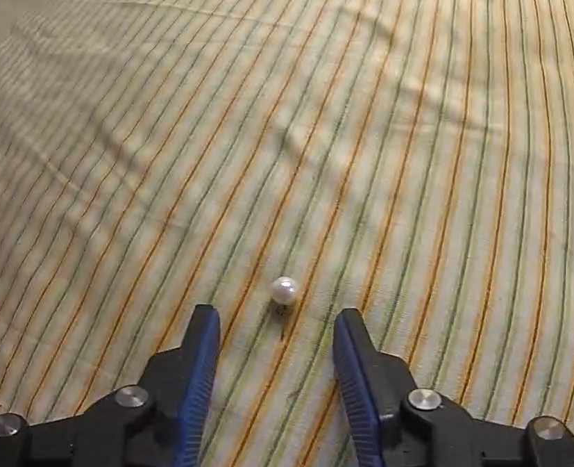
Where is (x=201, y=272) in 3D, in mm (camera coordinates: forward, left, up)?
(141, 29, -13)

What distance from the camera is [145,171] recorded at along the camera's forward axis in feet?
0.528

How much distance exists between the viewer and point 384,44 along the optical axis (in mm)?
173

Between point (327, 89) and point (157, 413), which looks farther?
point (327, 89)

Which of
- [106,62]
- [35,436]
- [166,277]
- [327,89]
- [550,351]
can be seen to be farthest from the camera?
[106,62]

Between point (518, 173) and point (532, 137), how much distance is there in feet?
0.063

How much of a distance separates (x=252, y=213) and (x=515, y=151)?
10.1 cm

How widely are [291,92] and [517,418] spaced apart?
14.5cm

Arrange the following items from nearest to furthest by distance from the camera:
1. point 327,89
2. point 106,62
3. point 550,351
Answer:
point 550,351
point 327,89
point 106,62

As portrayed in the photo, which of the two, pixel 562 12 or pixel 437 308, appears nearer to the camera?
pixel 437 308

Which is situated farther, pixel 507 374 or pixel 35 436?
pixel 507 374

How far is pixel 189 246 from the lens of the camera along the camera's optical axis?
14.5 cm

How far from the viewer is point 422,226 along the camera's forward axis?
0.137 m

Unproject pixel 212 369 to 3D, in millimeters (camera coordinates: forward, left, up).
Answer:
(109, 20, -36)

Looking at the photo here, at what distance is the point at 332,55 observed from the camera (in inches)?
6.82

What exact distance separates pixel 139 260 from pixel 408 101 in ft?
0.387

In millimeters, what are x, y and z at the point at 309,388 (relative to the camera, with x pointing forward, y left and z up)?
(122, -7, -46)

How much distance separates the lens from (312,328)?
12.9cm

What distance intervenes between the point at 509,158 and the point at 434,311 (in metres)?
0.065

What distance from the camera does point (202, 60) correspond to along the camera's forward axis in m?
0.183

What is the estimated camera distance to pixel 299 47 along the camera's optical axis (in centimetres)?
17.8

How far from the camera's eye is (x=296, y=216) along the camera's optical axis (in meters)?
0.145

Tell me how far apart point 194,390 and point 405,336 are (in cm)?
6.8
